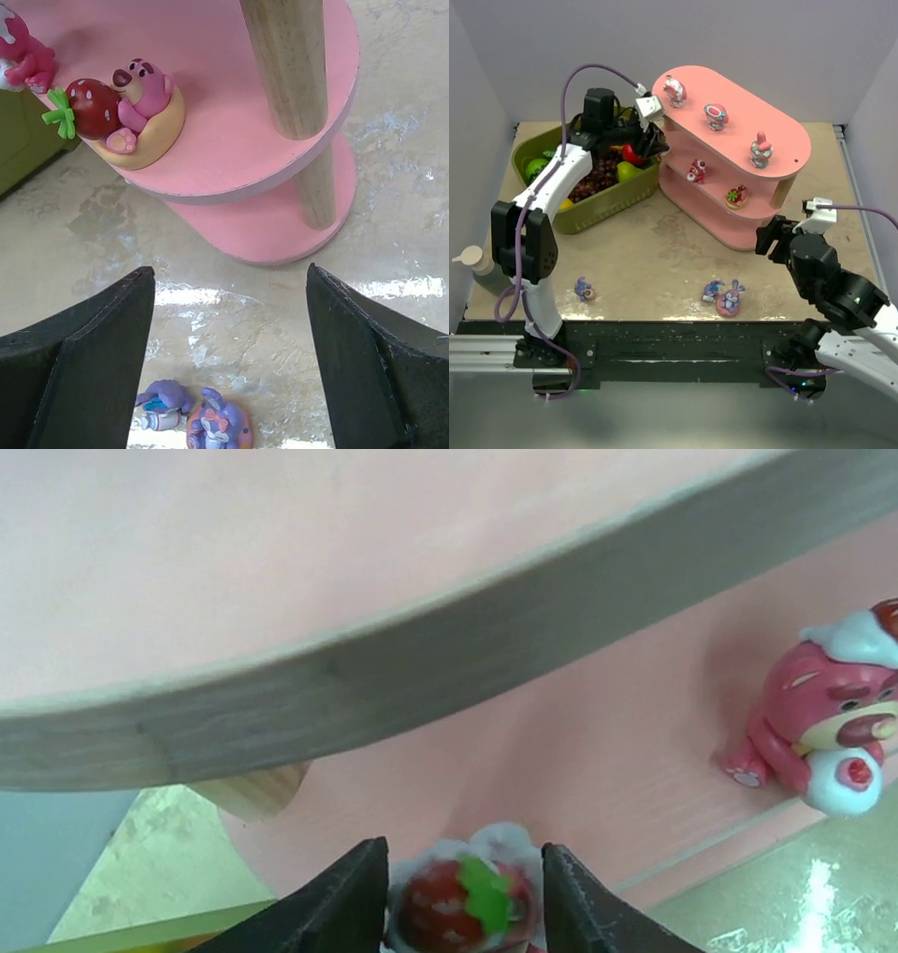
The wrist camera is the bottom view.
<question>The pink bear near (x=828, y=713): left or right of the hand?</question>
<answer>right</answer>
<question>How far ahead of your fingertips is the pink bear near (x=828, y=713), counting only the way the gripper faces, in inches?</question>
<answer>1.2</answer>
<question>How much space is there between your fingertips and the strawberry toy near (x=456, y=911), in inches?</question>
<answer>0.8</answer>
